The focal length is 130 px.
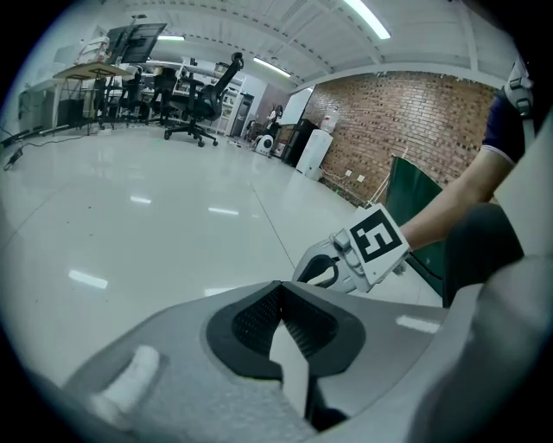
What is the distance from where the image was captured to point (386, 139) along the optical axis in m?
1.339

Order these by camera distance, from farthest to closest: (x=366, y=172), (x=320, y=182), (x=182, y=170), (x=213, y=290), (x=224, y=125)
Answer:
(x=224, y=125) > (x=320, y=182) > (x=366, y=172) > (x=182, y=170) > (x=213, y=290)

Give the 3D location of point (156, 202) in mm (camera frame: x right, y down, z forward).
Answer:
(-363, -45, 309)

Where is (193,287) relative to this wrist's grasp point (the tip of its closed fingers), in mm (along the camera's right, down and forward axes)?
(-151, 68, 76)

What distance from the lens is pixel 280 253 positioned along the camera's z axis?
35.2cm

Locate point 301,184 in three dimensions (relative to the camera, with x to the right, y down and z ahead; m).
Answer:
(0.242, -0.334, 1.321)

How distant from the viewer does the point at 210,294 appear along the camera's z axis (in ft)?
0.623

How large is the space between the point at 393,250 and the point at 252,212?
43.0 centimetres

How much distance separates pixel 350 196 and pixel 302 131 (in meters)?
1.675

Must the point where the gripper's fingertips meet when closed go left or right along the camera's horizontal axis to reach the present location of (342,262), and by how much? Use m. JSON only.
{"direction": "right", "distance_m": 0.092}

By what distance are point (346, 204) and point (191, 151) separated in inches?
68.27

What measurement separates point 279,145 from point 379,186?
8.456 feet

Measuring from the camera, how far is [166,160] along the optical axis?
1.890 feet

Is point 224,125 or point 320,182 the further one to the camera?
point 224,125

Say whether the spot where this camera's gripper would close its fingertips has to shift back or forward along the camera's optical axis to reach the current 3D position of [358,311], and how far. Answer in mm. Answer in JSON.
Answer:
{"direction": "back", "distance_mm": 59}

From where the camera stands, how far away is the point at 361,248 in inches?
6.09

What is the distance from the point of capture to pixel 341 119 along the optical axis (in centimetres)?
201.5

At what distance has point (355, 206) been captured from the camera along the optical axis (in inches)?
68.28

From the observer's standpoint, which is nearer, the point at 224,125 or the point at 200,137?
the point at 200,137

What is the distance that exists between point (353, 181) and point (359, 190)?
0.633 feet

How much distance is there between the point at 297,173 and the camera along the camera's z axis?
2.038m

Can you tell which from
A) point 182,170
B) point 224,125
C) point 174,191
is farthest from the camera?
point 224,125

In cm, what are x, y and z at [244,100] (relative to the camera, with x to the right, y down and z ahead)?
(-132.4, -469.8, 417.8)

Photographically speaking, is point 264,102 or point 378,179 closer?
point 378,179

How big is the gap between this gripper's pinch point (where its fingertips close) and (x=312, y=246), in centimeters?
13.7

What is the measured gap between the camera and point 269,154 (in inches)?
102.21

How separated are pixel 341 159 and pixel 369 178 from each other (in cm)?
64.4
